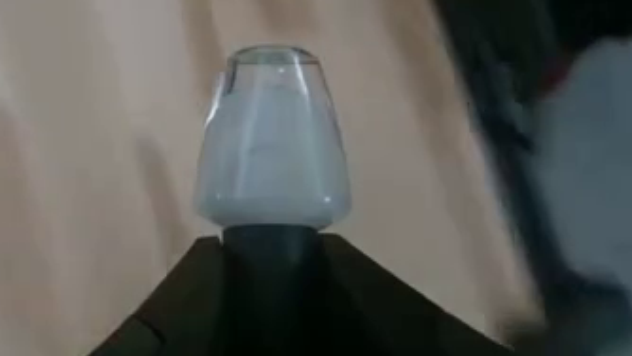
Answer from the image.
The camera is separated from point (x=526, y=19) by 25.4 cm.
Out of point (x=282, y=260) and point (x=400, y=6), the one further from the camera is point (x=400, y=6).
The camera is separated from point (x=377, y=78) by 26.6 cm.
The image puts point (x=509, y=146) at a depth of 28.0 cm.
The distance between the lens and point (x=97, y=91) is 23.0 cm.
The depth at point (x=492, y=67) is 28.2 cm.
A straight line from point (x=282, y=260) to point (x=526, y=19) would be 19.7 cm long.
